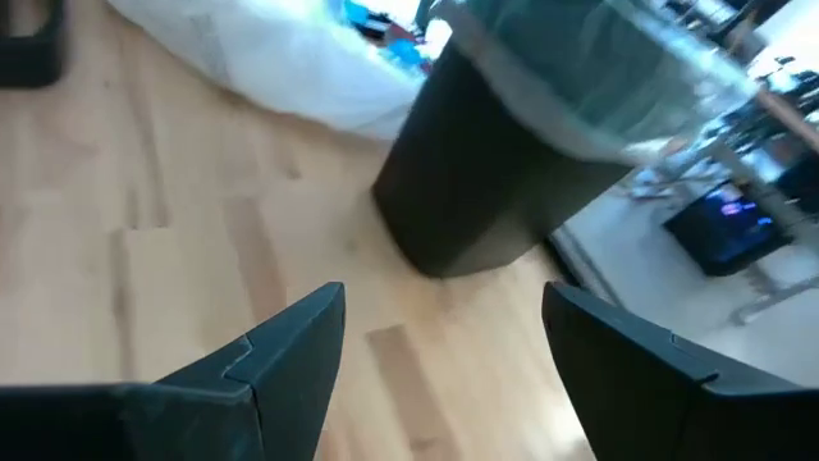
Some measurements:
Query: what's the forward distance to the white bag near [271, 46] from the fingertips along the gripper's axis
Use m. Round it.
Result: 0.39 m.
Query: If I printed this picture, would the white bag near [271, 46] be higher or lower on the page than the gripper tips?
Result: Higher.
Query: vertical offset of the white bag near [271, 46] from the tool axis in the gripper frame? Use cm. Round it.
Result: 9 cm up.
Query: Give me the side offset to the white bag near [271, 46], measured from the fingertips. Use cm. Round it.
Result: 16 cm left.
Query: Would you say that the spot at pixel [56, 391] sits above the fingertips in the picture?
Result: No.
